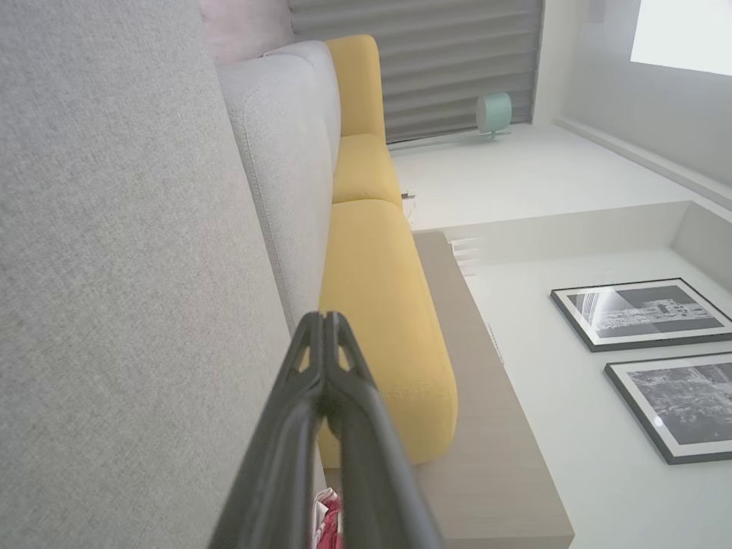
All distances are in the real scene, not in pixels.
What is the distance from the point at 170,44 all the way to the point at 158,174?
4.58 inches

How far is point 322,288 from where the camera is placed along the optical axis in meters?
1.114

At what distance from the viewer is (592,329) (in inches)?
66.43

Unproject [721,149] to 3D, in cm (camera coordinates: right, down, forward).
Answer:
(187.3, -66.2, 212.1)

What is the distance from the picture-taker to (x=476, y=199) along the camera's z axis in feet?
7.718

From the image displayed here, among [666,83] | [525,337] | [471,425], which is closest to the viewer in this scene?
[471,425]

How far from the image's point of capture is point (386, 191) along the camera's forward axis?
1.813 metres

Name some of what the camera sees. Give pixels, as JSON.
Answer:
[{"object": "garment", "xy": [330, 525]}]

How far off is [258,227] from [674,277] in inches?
88.25

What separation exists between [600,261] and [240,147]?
2143mm

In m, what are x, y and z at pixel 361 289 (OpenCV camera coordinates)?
(-0.014, 0.044, 1.107)

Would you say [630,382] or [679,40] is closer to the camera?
[630,382]

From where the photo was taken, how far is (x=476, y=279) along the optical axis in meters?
2.116

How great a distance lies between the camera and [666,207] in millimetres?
2084

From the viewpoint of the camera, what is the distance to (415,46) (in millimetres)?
3320

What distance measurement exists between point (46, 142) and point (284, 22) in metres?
3.288

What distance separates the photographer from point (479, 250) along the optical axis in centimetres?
215.1

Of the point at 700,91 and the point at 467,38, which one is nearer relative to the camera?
the point at 700,91
